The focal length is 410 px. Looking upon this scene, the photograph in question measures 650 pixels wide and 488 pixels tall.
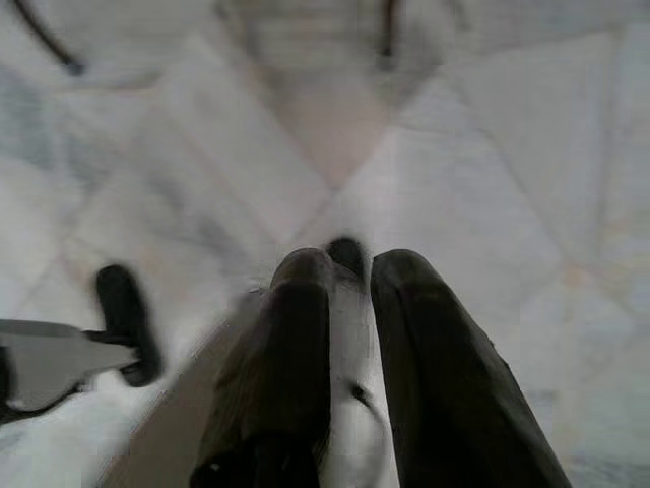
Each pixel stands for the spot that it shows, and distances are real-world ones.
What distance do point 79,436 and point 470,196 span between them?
74.2 centimetres

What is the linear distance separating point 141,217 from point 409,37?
0.488 metres

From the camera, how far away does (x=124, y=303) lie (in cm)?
62.8

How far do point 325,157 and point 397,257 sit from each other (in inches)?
21.28

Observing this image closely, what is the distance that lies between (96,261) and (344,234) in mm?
392

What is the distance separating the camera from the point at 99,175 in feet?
2.045

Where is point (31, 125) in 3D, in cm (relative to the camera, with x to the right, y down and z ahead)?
(-44.4, -17.7, 61.5)

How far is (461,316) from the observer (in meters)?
0.067

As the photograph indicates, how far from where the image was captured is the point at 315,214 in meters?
0.626

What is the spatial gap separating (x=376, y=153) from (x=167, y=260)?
365mm

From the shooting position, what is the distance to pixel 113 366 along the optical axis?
0.564 m

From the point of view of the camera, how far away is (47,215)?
0.630 m

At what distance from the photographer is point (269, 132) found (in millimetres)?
612

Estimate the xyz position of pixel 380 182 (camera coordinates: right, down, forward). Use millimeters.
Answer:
(84, -91, 624)

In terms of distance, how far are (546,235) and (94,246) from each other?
707 mm

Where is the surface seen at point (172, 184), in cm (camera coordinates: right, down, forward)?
(-23.5, -8.9, 62.4)

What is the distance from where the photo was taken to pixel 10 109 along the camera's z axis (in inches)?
24.07

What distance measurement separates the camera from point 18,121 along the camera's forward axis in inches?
24.16
